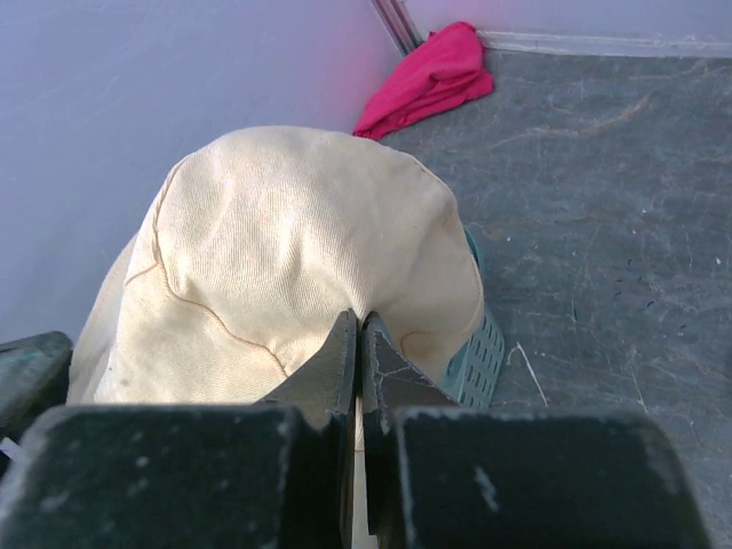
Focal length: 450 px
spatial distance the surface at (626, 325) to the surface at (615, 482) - 17.2 in.
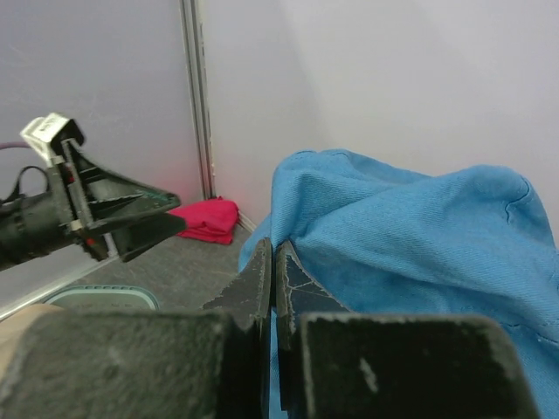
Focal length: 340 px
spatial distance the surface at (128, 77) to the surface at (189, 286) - 18.9 in.
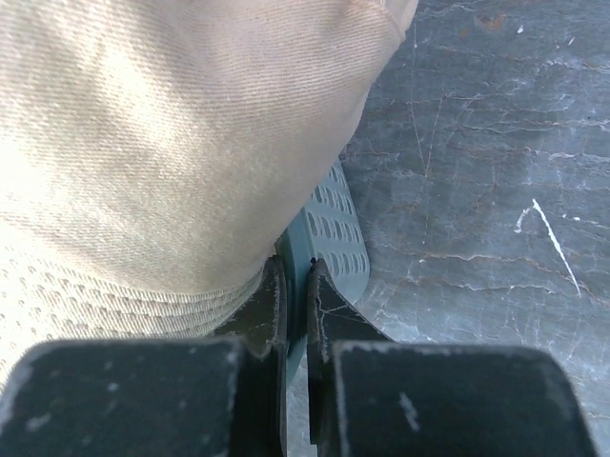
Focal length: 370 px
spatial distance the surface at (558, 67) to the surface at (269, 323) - 10.9 in.
